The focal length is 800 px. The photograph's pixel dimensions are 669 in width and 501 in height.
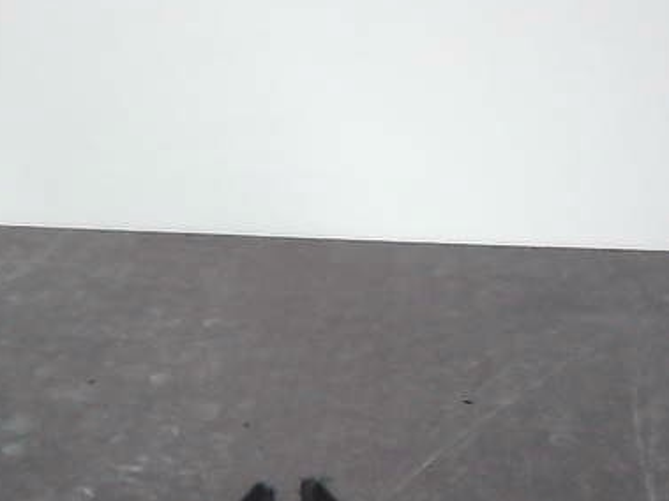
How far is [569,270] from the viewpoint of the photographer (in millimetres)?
691

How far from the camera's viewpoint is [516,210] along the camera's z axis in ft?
2.42

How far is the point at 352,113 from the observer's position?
2.331 ft

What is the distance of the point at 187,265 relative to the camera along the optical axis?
66.5 centimetres

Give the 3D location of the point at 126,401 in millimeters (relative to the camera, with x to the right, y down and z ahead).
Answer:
(-120, 87, 450)

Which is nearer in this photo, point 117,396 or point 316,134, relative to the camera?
point 117,396

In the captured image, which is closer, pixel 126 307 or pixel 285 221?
pixel 126 307

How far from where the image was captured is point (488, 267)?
69.2cm

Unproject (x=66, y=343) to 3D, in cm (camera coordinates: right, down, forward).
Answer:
(-17.8, 6.1, 51.7)

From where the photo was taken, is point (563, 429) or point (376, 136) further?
point (376, 136)

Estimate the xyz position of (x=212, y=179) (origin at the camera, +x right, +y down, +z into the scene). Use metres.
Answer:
(-0.111, -0.065, 0.729)

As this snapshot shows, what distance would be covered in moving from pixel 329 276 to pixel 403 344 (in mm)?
136

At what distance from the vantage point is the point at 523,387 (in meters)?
0.49

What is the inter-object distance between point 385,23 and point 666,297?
315 millimetres

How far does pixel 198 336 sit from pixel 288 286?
0.11 metres

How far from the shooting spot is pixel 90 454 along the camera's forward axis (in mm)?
398

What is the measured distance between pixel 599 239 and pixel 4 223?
1.810 ft

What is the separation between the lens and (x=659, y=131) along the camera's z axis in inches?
28.16

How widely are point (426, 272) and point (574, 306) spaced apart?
0.12 meters

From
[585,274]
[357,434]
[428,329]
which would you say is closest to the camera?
[357,434]

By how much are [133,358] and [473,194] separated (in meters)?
0.36

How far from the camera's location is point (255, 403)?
0.46 m

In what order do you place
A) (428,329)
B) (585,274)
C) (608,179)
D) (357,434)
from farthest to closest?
(608,179) > (585,274) > (428,329) > (357,434)
